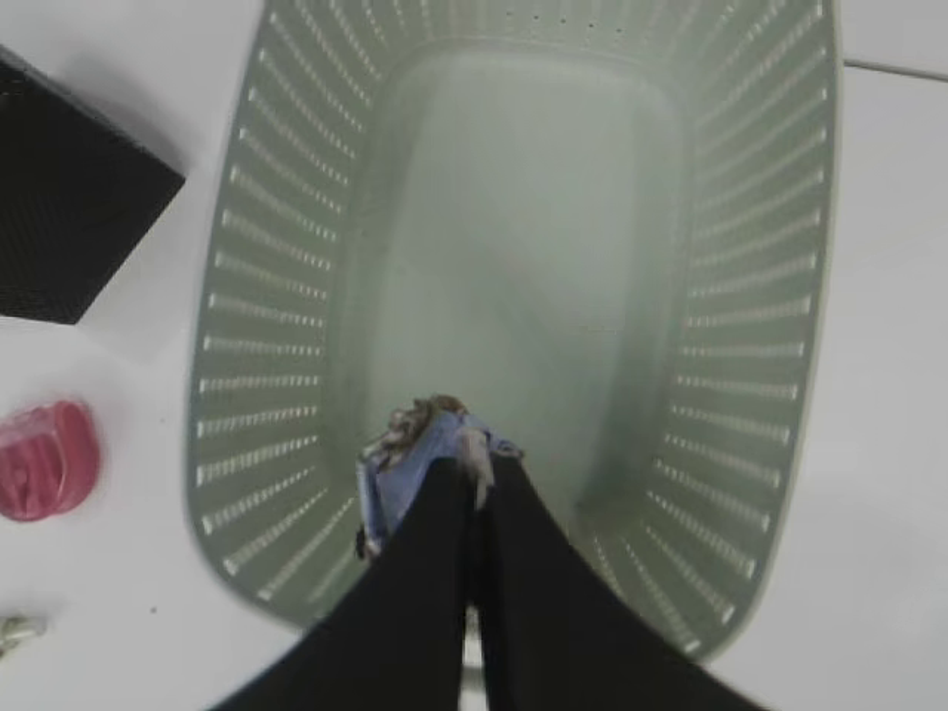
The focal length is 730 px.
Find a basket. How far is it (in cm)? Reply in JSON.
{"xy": [548, 214], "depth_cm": 27.7}
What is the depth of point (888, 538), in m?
0.26
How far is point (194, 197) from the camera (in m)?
0.29
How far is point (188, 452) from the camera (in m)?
0.18
